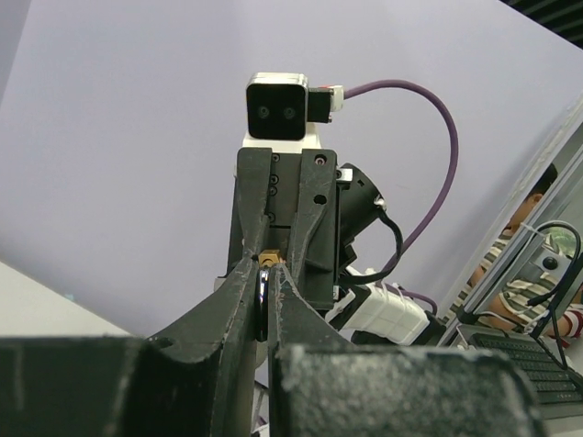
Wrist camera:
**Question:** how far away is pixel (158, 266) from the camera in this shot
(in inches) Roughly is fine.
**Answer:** approx. 34 in

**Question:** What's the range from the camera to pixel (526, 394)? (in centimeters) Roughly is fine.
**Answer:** approx. 3 cm

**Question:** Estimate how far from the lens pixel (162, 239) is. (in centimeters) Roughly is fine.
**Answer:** approx. 85 cm

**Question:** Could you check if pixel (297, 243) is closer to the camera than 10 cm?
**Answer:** nope

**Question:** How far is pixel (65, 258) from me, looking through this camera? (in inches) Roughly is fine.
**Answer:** approx. 34 in

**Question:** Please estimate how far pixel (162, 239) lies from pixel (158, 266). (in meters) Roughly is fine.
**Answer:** approx. 0.07 m

